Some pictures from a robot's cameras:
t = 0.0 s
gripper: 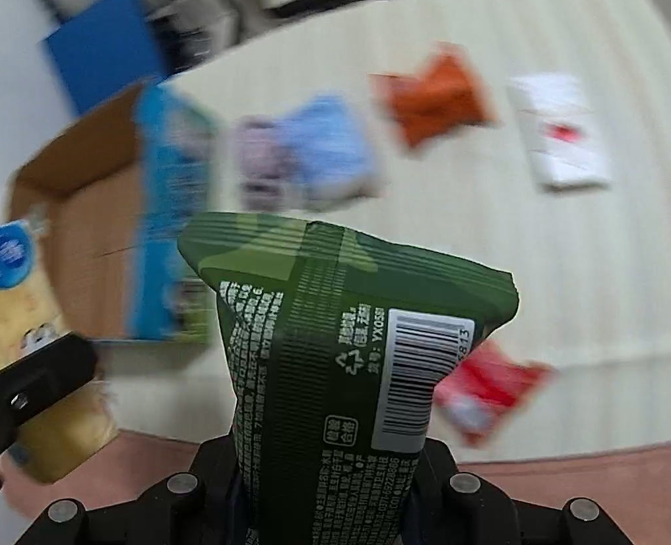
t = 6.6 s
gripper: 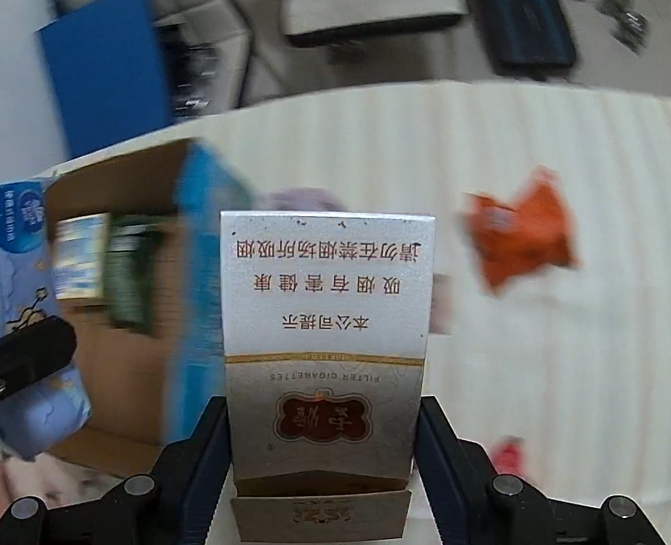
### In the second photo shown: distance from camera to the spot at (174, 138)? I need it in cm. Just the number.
36.8

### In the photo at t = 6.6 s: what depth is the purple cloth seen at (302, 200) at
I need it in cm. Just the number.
31.7

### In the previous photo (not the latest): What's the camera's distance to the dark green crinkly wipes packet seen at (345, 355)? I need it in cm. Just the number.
6.7

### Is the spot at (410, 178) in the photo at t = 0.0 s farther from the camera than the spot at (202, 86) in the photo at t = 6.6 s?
No.

